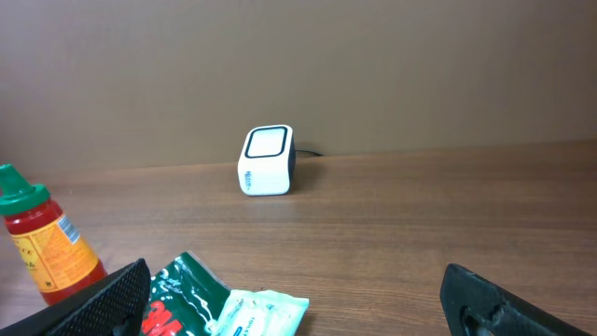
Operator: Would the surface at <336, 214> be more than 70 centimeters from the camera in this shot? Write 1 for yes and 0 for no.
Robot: 0
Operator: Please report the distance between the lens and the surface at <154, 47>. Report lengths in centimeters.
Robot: 60.8 centimeters.
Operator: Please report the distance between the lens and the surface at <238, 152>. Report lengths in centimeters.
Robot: 68.6 centimeters.
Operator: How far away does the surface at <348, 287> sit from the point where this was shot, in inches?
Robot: 12.8 inches.
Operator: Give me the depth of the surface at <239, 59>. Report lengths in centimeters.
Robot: 58.9 centimeters.
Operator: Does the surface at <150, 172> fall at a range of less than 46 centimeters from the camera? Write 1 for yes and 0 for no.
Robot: 0
